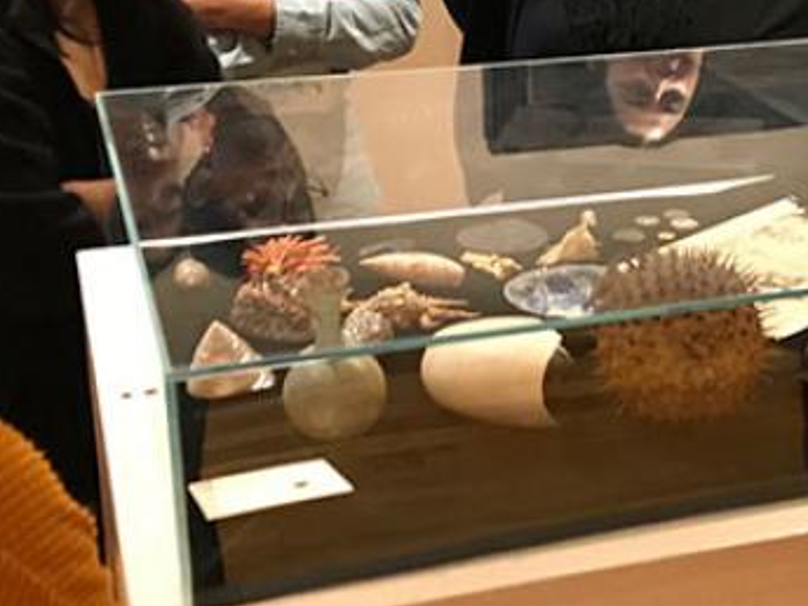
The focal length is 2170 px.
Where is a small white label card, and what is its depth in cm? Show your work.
Pixel: (268, 489)
Edge pixels: (196, 499), (351, 482)
Size in the image = √((351 - 196)² + (499 - 482)²) = 156 px
Physical size ≈ 12.6 cm
Depth = focal length · physical size / size in the image = 2170 · 12.6 / 156 = 175.3 cm
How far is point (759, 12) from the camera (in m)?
2.64
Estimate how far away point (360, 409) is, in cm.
177.4
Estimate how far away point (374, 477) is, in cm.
179.2
